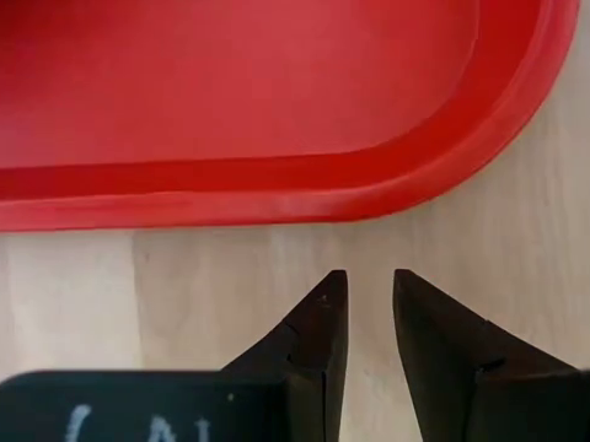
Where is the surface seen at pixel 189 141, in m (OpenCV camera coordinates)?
(-0.035, -0.027, 0.138)

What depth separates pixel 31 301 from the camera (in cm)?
14.9

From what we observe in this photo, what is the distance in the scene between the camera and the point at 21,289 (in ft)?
0.493

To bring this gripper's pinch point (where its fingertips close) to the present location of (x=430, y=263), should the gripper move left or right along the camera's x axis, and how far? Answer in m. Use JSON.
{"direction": "right", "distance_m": 0.022}

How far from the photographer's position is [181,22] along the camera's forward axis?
14.0cm

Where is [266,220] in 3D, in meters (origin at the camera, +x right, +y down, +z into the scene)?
(-0.008, 0.000, 0.119)

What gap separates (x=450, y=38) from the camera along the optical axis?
122 mm

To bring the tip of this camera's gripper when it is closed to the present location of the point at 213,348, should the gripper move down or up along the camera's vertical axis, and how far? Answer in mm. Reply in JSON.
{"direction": "down", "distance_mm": 22}

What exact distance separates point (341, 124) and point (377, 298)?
0.057 m

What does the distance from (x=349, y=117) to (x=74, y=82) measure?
0.098 metres

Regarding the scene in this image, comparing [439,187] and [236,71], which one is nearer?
[439,187]

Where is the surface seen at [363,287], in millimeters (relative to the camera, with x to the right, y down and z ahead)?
(22, 22, 127)

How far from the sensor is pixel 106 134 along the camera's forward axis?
0.472ft

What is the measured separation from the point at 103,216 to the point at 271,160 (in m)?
0.055

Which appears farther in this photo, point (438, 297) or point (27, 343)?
point (27, 343)

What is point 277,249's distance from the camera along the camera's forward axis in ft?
0.436

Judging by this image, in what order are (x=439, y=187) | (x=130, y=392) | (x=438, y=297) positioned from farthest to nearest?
(x=439, y=187), (x=438, y=297), (x=130, y=392)

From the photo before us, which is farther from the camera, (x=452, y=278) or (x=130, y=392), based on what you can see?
(x=452, y=278)

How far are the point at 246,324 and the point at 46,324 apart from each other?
2.86 inches

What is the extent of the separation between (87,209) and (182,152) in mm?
34

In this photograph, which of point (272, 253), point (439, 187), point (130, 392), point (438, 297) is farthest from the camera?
point (272, 253)

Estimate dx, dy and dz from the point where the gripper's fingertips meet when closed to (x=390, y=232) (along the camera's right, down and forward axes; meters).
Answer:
(0.010, -0.016, 0.018)

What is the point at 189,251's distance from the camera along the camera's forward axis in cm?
13.9

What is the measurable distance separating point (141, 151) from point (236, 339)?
71 mm

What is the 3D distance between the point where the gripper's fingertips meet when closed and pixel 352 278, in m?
0.020

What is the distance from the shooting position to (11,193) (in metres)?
0.137

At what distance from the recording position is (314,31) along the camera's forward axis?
0.131 meters
